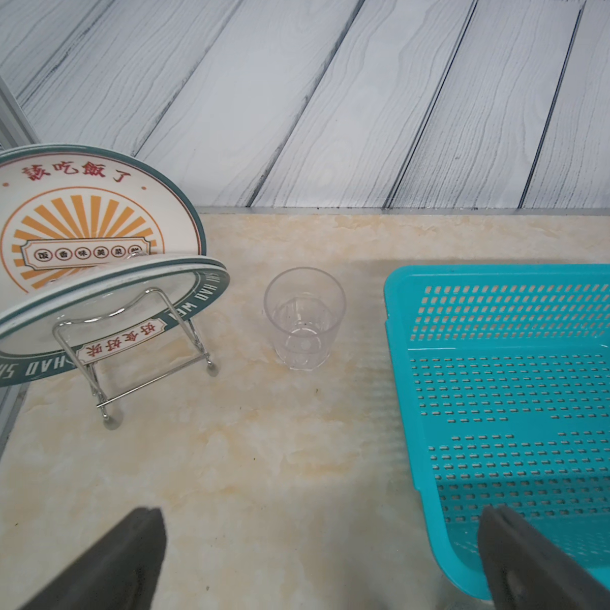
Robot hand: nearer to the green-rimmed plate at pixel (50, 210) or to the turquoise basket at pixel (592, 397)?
The green-rimmed plate
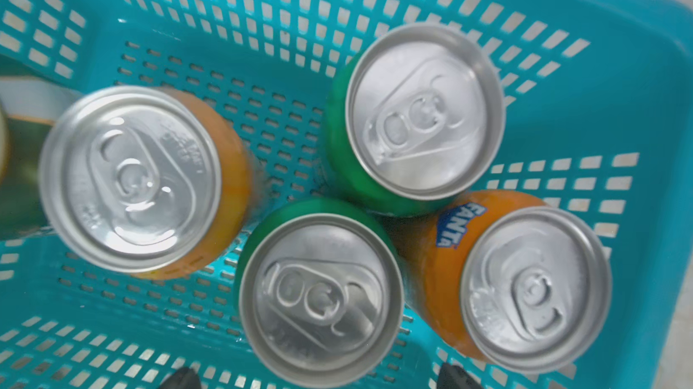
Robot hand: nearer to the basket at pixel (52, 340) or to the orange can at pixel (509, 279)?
The orange can
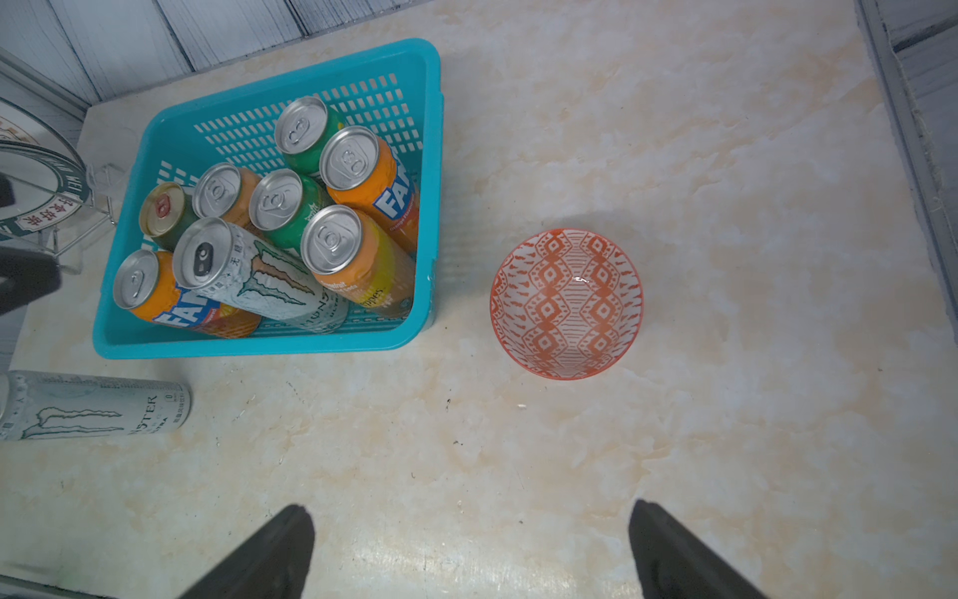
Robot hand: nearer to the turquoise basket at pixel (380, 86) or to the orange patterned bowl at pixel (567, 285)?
The orange patterned bowl
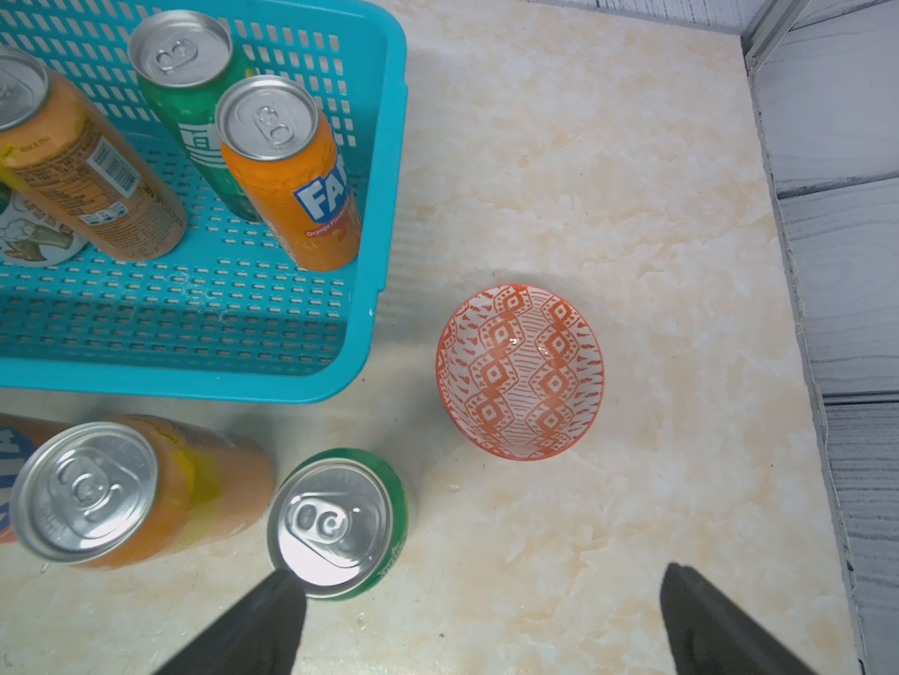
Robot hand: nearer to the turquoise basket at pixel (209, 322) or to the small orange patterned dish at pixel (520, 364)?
The small orange patterned dish
